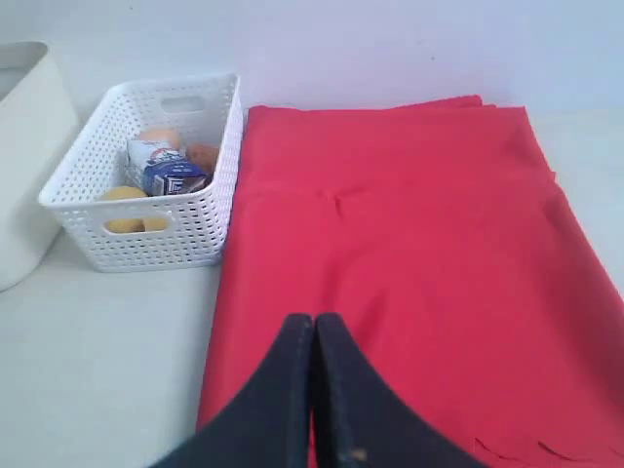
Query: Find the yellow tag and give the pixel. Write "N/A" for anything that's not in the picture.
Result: N/A
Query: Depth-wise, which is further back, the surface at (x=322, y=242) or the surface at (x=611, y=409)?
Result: the surface at (x=322, y=242)
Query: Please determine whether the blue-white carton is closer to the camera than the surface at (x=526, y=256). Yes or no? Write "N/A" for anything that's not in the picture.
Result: no
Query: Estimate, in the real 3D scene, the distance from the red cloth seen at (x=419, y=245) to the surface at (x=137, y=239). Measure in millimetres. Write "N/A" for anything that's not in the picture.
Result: 239 mm
